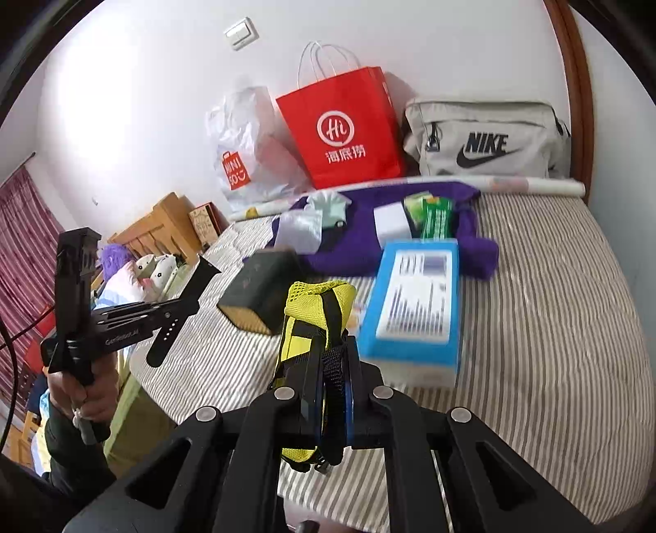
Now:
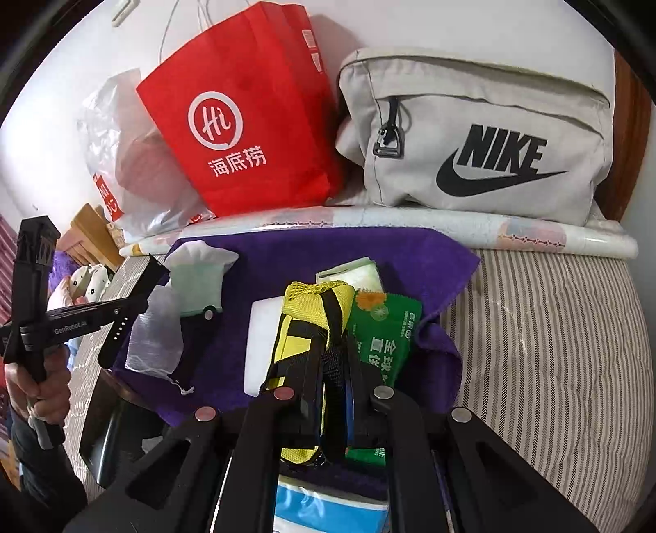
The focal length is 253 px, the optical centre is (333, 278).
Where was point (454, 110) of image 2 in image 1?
[461, 126]
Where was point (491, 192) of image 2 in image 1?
[483, 164]
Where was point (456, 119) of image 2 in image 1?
[462, 131]
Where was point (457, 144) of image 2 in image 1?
[464, 142]
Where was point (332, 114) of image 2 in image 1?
[398, 129]
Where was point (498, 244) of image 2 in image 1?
[491, 188]
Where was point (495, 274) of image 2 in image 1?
[491, 203]
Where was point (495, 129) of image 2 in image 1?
[481, 133]
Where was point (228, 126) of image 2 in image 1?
[344, 132]
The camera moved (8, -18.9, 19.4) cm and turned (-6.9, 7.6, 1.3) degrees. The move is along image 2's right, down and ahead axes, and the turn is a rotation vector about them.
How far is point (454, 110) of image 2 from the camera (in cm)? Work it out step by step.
Match in image 1: (461, 126)
Lens distortion: too large to triangulate
Estimated depth ≈ 17.1 cm
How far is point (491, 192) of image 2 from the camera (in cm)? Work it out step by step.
Match in image 1: (483, 164)
Lens distortion: too large to triangulate
Estimated depth ≈ 19.6 cm
